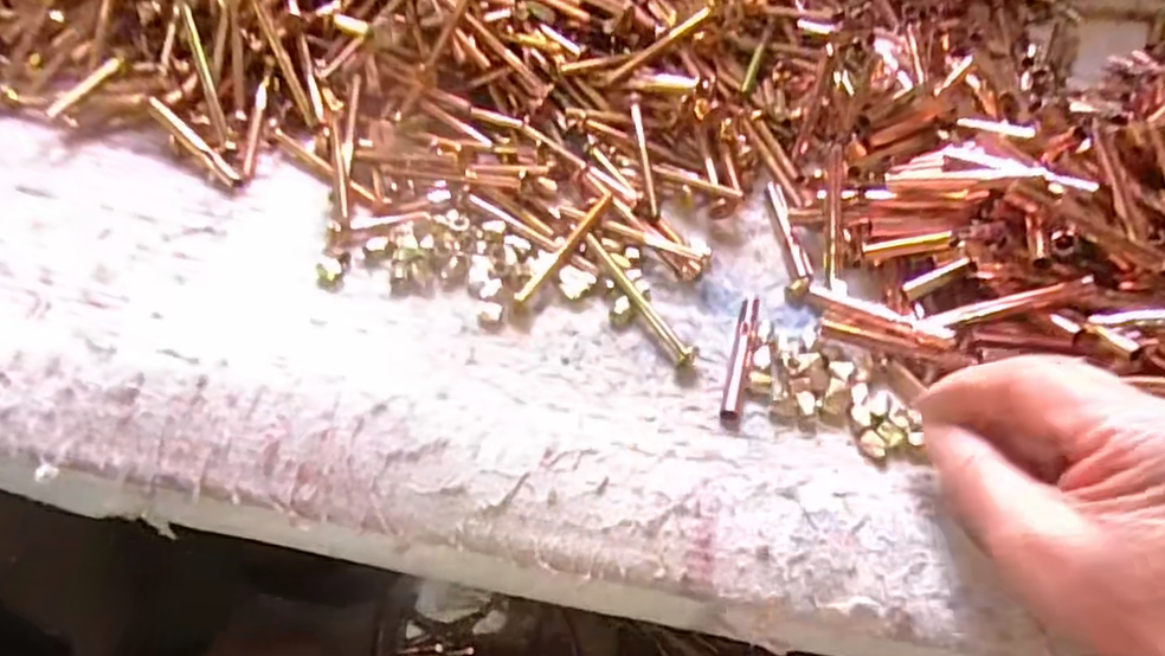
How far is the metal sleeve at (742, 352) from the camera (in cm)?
29.2
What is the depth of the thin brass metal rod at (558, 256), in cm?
30.9
